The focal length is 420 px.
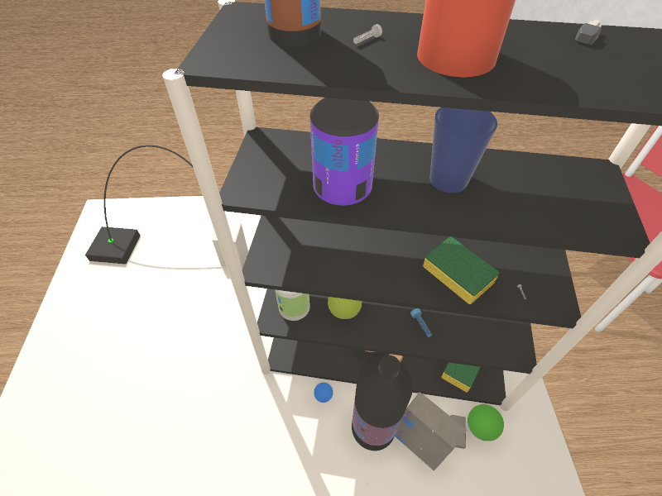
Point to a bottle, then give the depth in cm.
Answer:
(380, 402), 63.4 cm

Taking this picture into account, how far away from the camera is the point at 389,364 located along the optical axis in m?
0.61

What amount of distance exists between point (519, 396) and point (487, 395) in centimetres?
8.6

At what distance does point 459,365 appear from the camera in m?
0.88

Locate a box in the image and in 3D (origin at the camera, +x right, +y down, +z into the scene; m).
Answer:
(429, 431), at (0.162, 0.304, 0.698)

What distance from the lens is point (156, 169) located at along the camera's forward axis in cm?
261.1

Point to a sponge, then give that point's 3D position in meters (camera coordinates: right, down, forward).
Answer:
[460,269], at (0.192, 0.032, 0.627)

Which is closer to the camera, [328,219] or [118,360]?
[328,219]

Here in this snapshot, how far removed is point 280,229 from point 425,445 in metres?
0.46

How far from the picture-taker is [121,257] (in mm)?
1082

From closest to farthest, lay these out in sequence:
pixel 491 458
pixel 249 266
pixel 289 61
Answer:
pixel 289 61
pixel 249 266
pixel 491 458

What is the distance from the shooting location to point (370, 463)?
810 mm

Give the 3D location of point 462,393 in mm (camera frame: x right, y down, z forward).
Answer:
(275, 303, 882)

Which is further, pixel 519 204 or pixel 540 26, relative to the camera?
pixel 519 204

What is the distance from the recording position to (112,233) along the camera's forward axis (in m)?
1.13

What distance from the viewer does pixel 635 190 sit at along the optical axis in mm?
1826

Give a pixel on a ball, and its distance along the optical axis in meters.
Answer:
(486, 422), 0.794 meters

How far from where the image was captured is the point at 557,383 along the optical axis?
177.0 cm

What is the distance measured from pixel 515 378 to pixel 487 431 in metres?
0.17

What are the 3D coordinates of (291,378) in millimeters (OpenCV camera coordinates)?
(-85, 281, 914)

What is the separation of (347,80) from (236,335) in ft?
2.40
